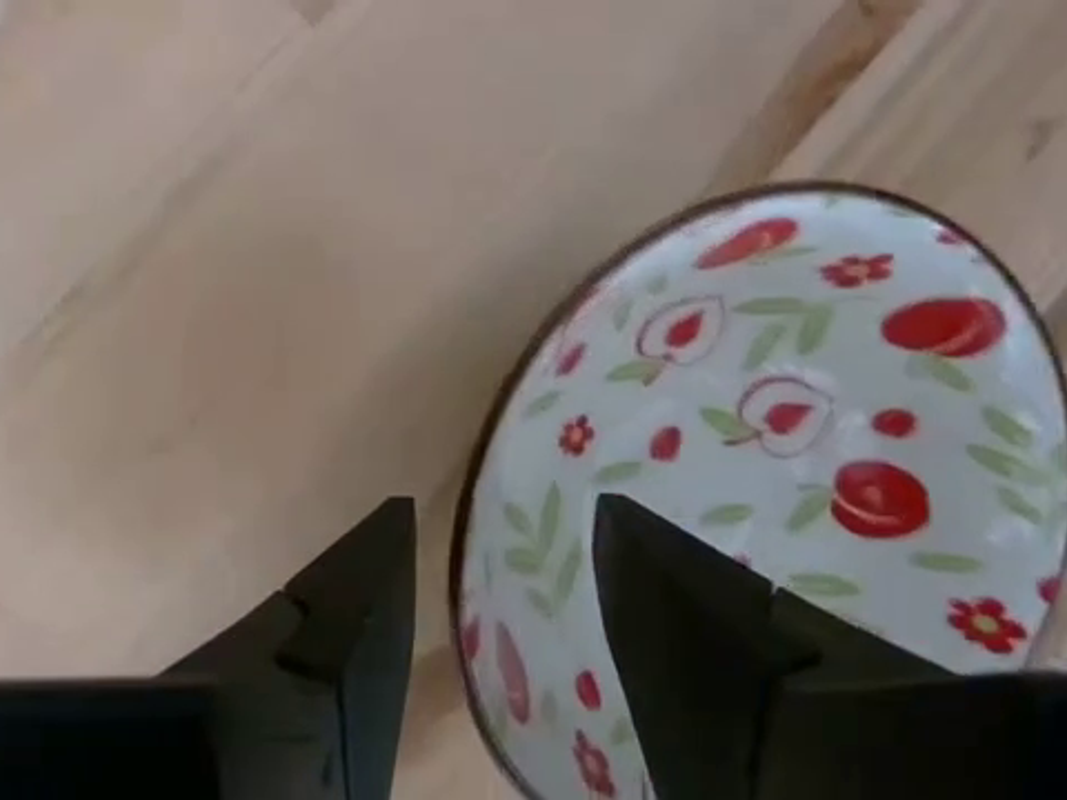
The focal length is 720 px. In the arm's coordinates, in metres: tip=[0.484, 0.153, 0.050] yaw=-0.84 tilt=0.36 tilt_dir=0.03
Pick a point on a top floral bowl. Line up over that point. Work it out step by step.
Top floral bowl: at (790, 378)
Where the gripper would land: (435, 466)
Error right in the picture ≈ 0.072 m
Error up in the picture ≈ 0.020 m
Picture right, in the arm's axes = (cos(yaw), sin(yaw)) = (cos(-0.84), sin(-0.84)) = (0.667, -0.745)
Picture up, in the arm's axes = (-sin(yaw), cos(yaw)) = (0.745, 0.667)
Move = error right × picture right + error up × picture up = 0.072 × (0.667, -0.745) + 0.020 × (0.745, 0.667) = (0.063, -0.040) m
New position = tip + move = (0.484, 0.153) + (0.063, -0.040) = (0.547, 0.113) m
Length of the move = √(0.063² + (-0.040)²) = 0.075 m
Lined up already (within 0.02 m)? 0.075 ≥ 0.02, so no
